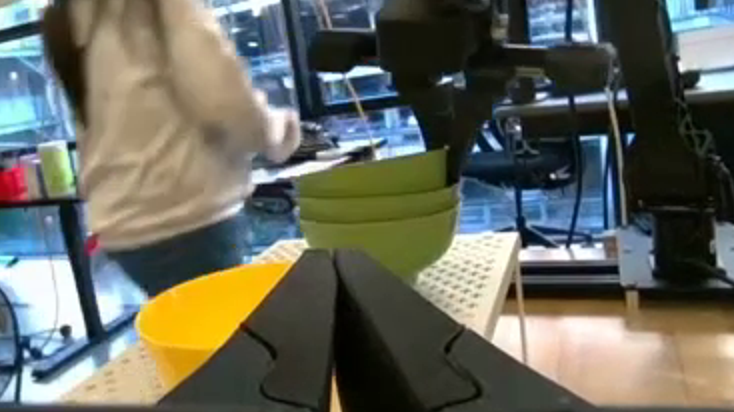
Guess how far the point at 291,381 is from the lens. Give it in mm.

The camera is 63 millimetres from the point at 291,381.

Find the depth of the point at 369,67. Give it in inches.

I'd say 16.9 inches.

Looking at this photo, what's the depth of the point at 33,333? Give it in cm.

The depth is 284.3 centimetres.

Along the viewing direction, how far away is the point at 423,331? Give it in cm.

Roughly 7.5 centimetres from the viewpoint.

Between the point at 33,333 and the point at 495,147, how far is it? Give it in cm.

About 228.4 centimetres apart.

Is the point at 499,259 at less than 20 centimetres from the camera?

no

